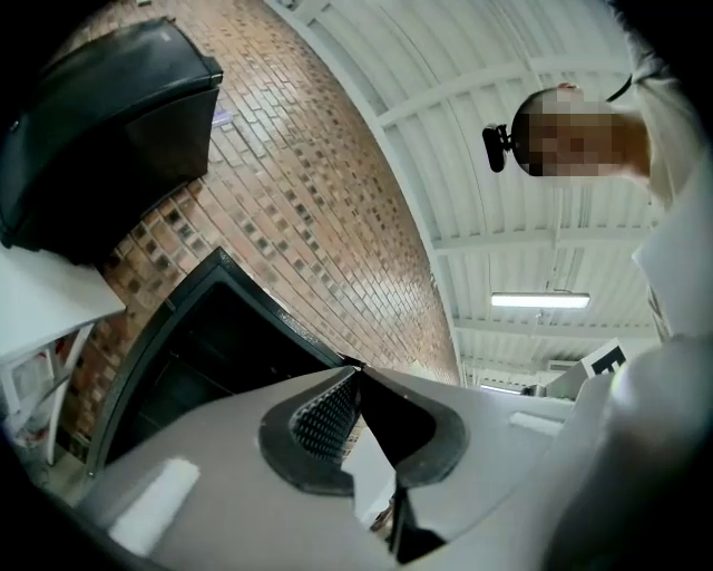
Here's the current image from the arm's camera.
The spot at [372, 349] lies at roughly 1072 millimeters from the camera.
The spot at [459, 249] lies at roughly 1788 millimeters from the camera.
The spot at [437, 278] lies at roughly 1963 millimeters from the camera.
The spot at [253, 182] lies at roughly 550 millimeters from the camera.
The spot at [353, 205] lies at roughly 948 millimeters from the camera.
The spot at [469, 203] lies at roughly 1489 millimeters from the camera.
